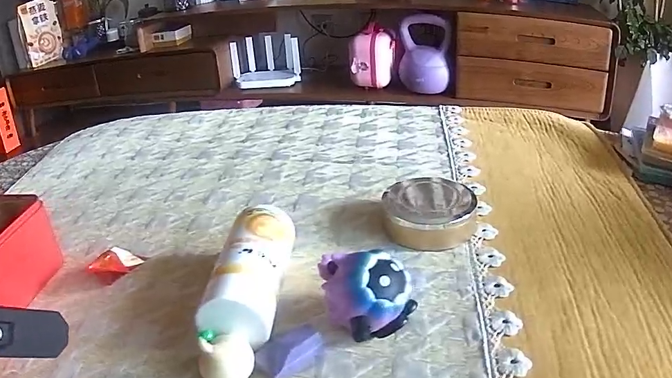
For the red tin box at (18, 257) versus the purple-blue toy at (367, 289), closer to the camera is the purple-blue toy.
For the round metal container at (429, 214), the width is 7 cm.
The real-world width of the purple-blue toy at (367, 289) is close to 5 cm.
